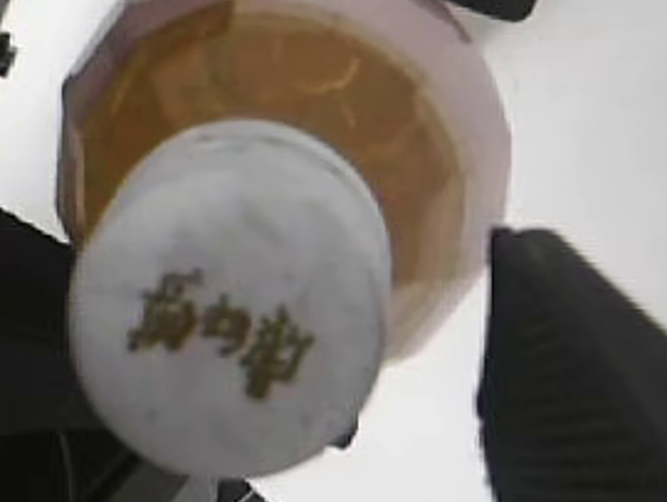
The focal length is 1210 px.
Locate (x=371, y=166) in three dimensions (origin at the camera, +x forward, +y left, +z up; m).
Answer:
(0.146, -0.005, 0.010)

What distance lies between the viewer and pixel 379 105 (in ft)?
0.49

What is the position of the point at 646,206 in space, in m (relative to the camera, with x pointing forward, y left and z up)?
(0.334, -0.083, 0.012)

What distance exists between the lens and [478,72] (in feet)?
0.54

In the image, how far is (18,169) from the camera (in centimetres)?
34.3

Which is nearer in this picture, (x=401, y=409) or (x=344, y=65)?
(x=344, y=65)

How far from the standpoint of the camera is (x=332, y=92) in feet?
0.48

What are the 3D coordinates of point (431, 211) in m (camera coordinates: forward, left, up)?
(0.152, -0.012, 0.005)

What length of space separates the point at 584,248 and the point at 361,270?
0.24 metres

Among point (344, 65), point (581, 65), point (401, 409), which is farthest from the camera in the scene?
point (401, 409)

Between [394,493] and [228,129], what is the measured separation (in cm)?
25.8

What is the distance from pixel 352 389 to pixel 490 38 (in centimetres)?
22.5

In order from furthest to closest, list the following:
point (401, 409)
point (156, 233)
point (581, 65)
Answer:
point (401, 409) → point (581, 65) → point (156, 233)

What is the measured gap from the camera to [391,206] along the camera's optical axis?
0.485ft

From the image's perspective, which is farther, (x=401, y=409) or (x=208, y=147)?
(x=401, y=409)

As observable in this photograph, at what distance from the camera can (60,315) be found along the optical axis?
0.584ft

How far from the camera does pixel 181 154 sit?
0.11 meters

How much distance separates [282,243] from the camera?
0.11 m

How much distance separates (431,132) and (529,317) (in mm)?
52

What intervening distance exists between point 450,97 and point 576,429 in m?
0.07

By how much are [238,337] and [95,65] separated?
63 mm

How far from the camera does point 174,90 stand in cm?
14.7

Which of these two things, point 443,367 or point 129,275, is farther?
point 443,367
